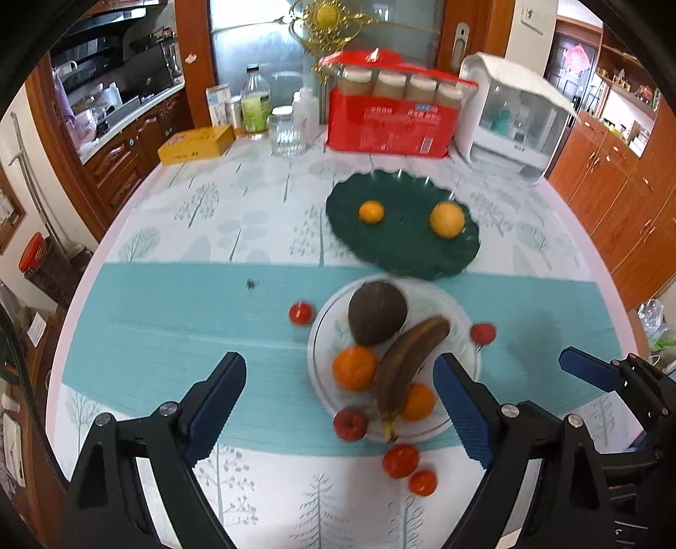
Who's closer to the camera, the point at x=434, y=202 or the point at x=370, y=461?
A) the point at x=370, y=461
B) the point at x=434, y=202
A
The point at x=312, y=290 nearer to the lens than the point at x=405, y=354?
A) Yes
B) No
B
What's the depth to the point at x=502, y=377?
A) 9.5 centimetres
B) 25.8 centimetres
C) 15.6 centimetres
B
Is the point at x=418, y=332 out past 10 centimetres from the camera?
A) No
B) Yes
B
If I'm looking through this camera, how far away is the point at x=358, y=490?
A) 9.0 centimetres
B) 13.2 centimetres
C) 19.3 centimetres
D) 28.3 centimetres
C
